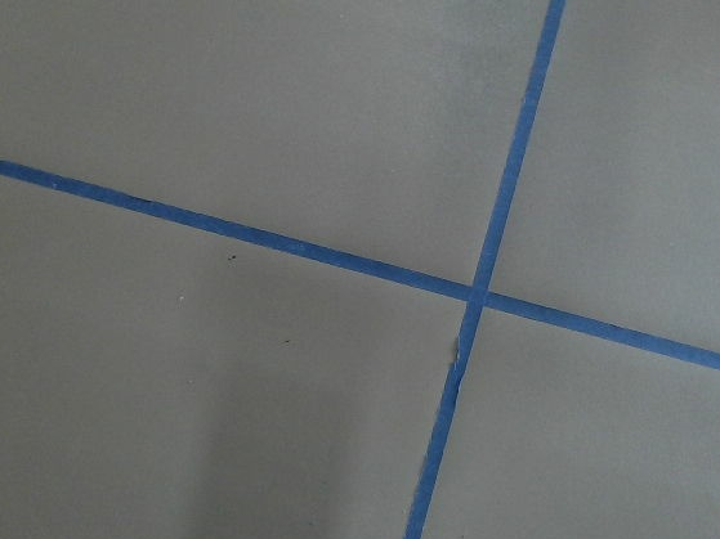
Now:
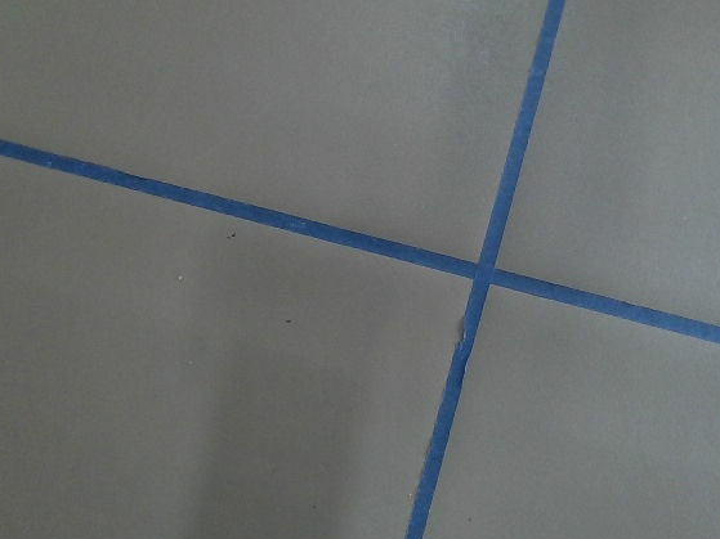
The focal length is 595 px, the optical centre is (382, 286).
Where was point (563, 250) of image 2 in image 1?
[554, 274]
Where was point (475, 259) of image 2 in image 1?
[469, 281]
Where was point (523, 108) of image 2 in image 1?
[516, 137]
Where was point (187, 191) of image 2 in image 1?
[189, 213]
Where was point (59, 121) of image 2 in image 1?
[65, 144]
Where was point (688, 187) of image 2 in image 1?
[674, 214]
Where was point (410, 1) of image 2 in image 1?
[407, 33]
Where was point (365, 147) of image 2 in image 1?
[362, 172]
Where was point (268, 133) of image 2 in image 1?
[269, 157]
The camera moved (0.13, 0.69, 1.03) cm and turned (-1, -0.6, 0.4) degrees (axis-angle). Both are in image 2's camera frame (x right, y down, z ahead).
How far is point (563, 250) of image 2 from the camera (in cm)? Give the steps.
Same point in image 1: (554, 274)
Lens distortion: small
Without the rotation = (554, 274) rotated by (1, 0.6, -0.4) degrees = (561, 262)
Disparity in y = 262 − 250 = 12 px
Pixels from centre = 262 − 286 = -24 px
Depth = (focal length × move down − pixels from centre × move ahead) / disparity = (595 × 0.69 − (-24) × 1.03) / 12 = (410.55 − (-24.72)) / 12 = 435.27 / 12 = 36.3 cm
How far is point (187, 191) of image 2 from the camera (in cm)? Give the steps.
Same point in image 1: (189, 213)
Lens distortion: small
Without the rotation = (189, 213) rotated by (1, 0.6, -0.4) degrees = (195, 204)
Disparity in y = 204 − 191 = 13 px
Pixels from centre = 204 − 286 = -82 px
Depth = (focal length × move down − pixels from centre × move ahead) / disparity = (595 × 0.69 − (-82) × 1.03) / 13 = (410.55 − (-84.46)) / 13 = 495.01 / 13 = 38.1 cm
